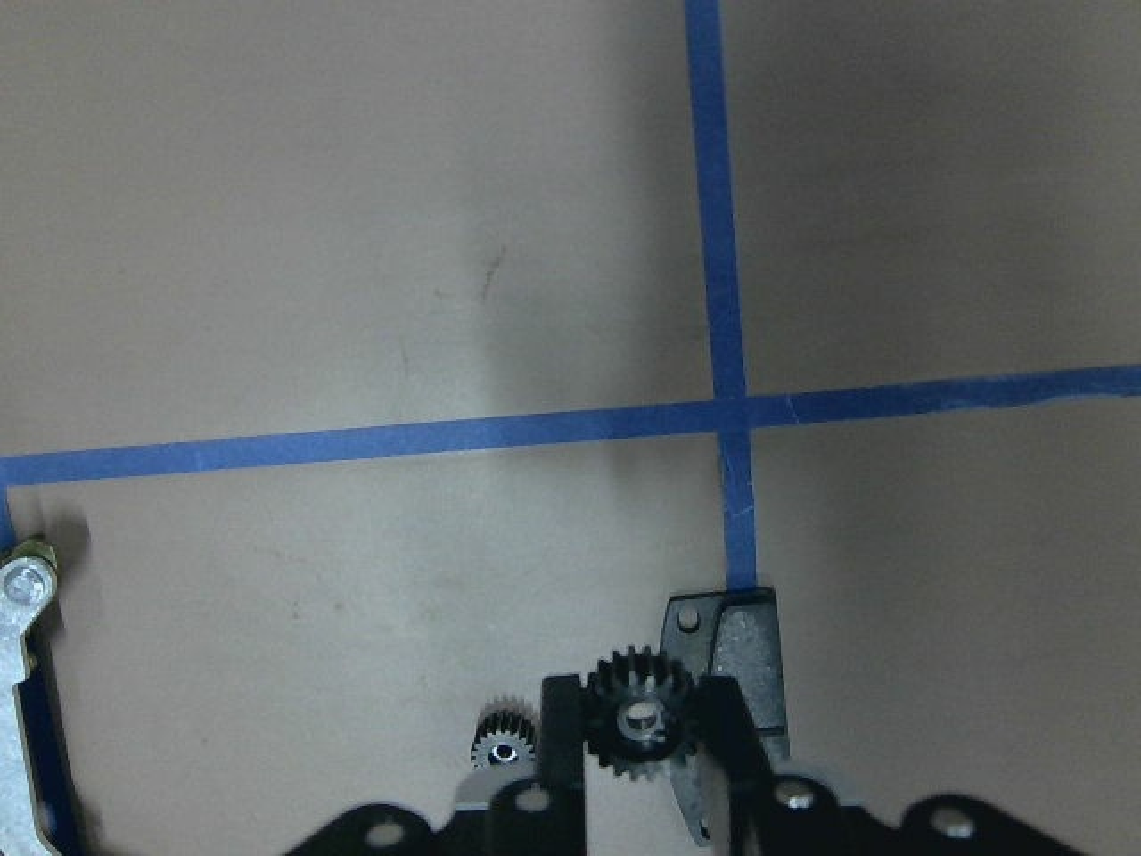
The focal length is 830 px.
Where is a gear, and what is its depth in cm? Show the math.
Pixel: (639, 735)
Opposite edges: (584, 715), (689, 709)
Apparent size = sqrt((689 - 584)**2 + (715 - 709)**2) = 105 px
Actual size ~ 1.8 cm
Distance = focal length * actual size / apparent size = 830 * 1.8 / 105 = 14.2 cm
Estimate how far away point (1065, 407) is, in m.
0.26
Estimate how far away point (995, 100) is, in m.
0.24
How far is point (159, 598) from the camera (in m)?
0.28
